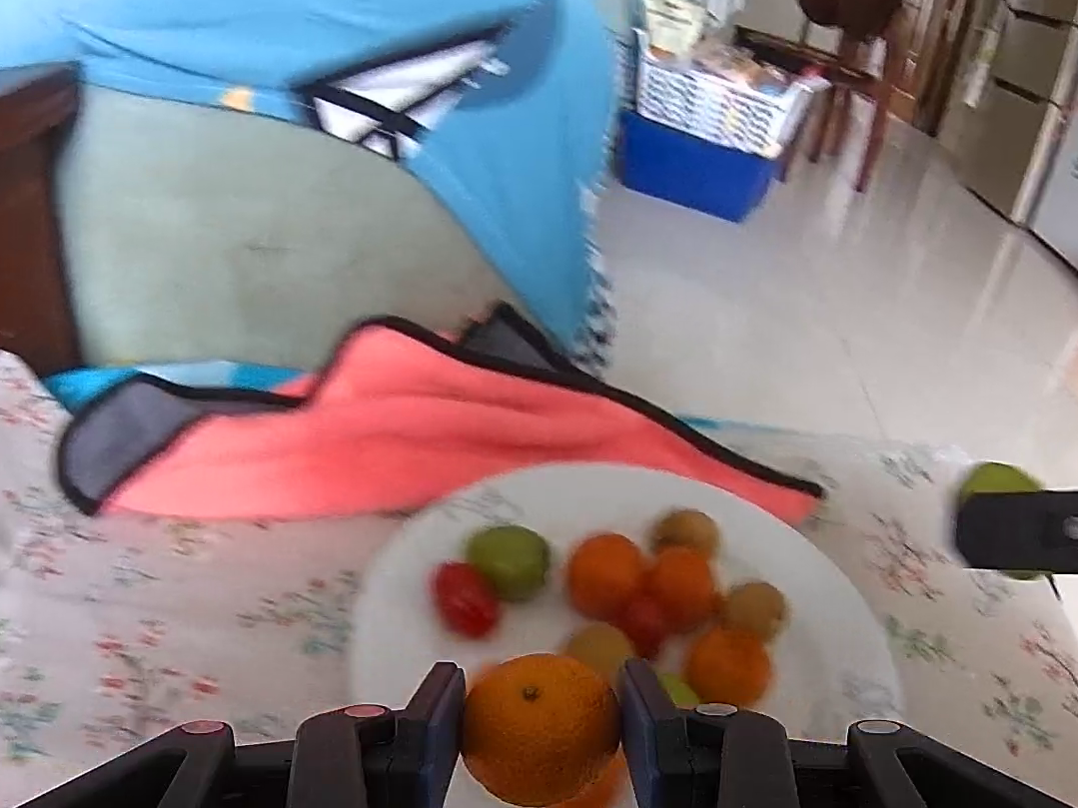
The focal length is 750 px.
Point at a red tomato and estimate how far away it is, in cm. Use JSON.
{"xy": [465, 600], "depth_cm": 26.2}
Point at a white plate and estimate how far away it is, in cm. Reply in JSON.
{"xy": [831, 654], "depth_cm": 27.7}
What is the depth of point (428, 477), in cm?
32.4
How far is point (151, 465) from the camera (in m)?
0.278
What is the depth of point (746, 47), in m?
2.166
